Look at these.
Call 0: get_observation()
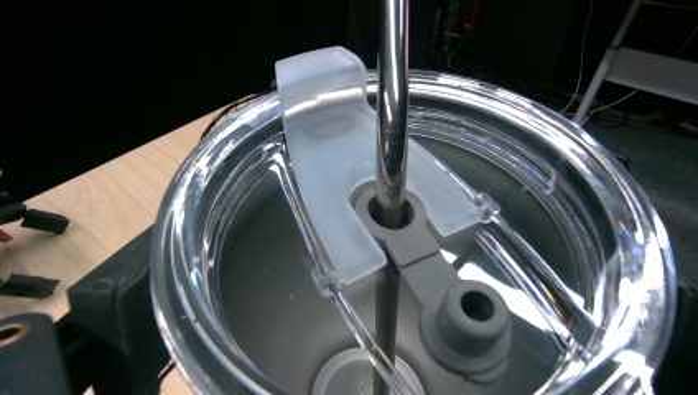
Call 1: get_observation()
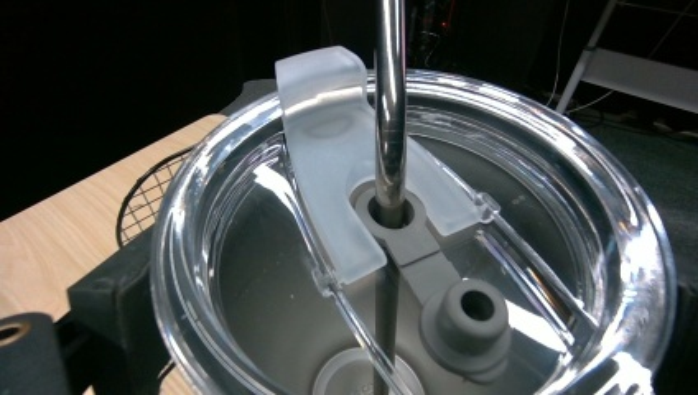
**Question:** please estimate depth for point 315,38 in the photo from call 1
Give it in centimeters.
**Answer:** 167 cm

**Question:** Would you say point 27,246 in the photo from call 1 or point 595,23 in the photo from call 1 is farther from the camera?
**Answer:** Point 595,23 in the photo from call 1

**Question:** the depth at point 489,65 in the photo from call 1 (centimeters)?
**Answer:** 159 cm

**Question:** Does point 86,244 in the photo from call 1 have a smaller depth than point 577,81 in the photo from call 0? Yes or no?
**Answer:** Yes

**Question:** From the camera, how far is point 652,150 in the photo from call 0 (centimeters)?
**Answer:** 158 cm

